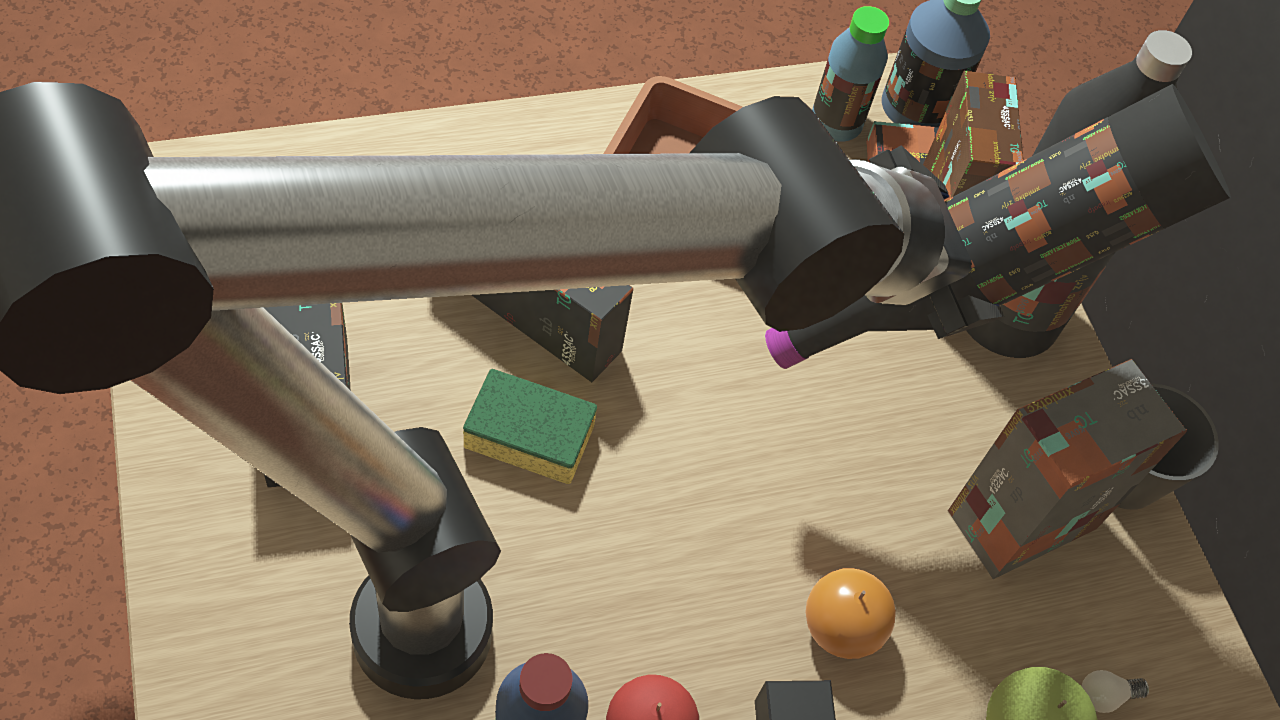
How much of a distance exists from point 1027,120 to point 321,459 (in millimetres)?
1761

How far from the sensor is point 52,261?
433mm

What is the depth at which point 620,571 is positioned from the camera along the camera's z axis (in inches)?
39.36

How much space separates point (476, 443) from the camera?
1.02 metres

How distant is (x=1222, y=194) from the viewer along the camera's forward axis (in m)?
0.81

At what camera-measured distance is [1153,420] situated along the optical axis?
0.93 meters

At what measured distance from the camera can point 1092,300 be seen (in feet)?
5.35

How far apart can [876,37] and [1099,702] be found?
54.7cm

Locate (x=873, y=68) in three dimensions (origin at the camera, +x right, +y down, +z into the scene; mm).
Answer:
(195, -244, 1162)

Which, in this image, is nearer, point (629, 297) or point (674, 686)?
point (674, 686)

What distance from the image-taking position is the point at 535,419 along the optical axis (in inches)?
40.17

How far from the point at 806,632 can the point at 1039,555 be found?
191 mm

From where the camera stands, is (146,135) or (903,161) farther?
(146,135)

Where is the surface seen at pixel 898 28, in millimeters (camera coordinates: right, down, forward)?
(418, -535, 2247)

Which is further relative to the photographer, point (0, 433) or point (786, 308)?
point (0, 433)

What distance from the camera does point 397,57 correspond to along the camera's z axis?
6.890 ft

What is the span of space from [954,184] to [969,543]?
26.8 cm

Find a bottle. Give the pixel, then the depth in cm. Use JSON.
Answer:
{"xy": [1053, 216], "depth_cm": 83.3}
